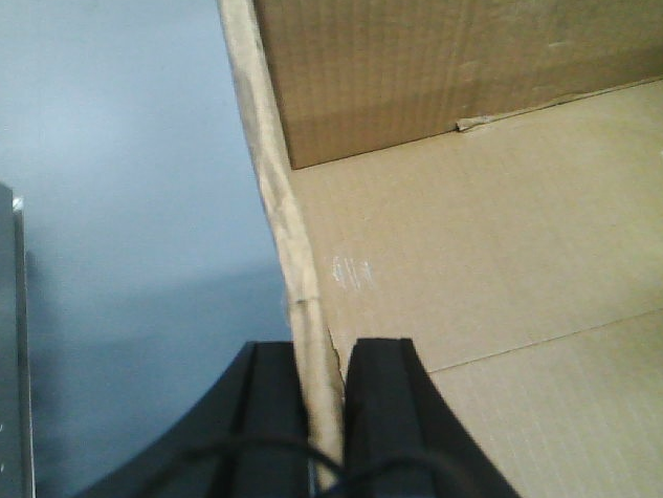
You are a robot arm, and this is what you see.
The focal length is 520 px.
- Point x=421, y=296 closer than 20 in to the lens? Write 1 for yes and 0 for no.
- 1
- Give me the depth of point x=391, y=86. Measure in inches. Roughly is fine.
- It's 12 in away.
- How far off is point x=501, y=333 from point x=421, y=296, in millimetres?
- Straight line: 47 mm.
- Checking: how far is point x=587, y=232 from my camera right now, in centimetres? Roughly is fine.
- Maybe 32 cm.
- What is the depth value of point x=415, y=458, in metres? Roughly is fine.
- About 0.07 m from the camera.
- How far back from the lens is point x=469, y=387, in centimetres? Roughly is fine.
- It's roughly 28 cm from the lens.
